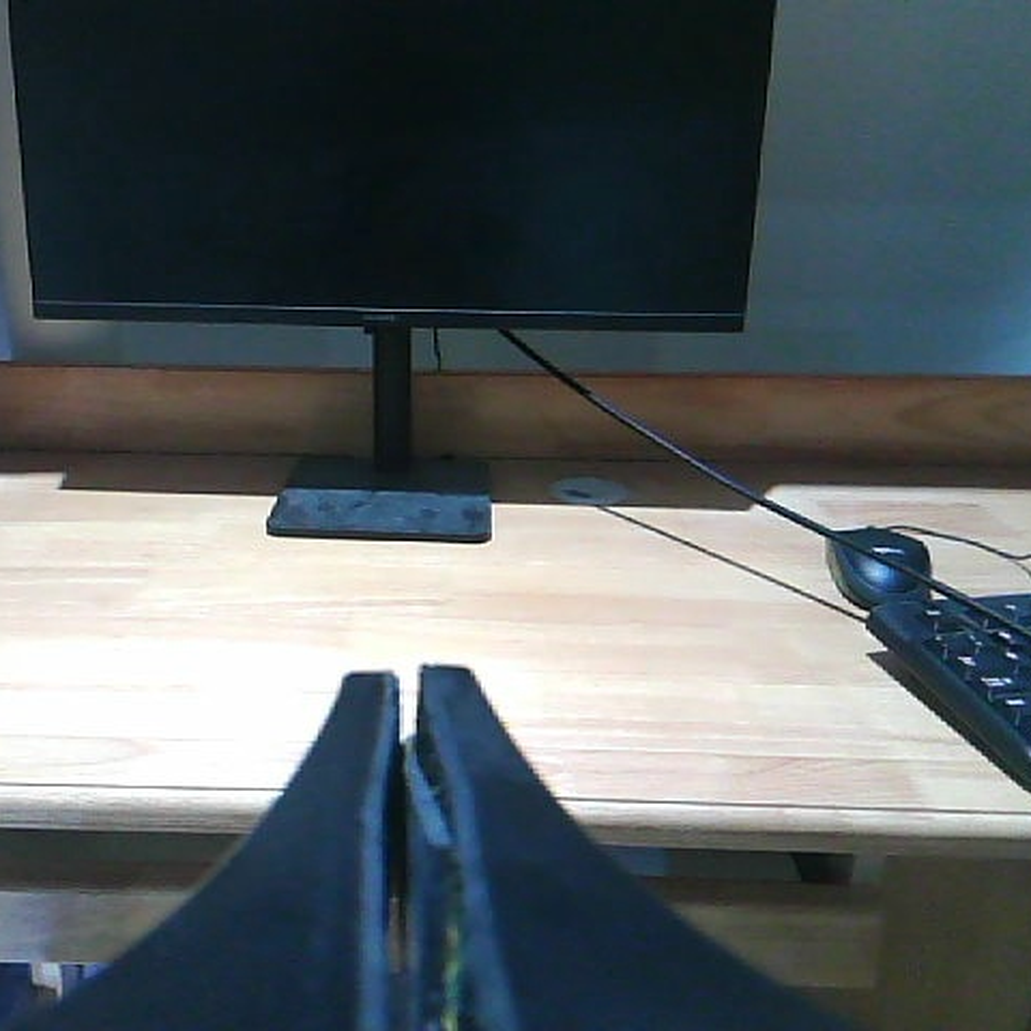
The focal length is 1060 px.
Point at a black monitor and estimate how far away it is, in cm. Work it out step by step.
Position in the image: (389, 162)
Edge pixels: (31, 271), (748, 271)
Span in pixels = 748 - 31 = 717 px
True span ≈ 53.0 cm
Depth = focal length * true span / span in pixels = 1060 * 53.0 / 717 = 78.4 cm
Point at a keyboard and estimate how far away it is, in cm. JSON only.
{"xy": [1008, 684], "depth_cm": 55.7}
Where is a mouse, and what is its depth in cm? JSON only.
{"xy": [875, 572], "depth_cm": 70.3}
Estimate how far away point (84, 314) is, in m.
0.812
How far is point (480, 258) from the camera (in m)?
0.786
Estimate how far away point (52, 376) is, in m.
0.980
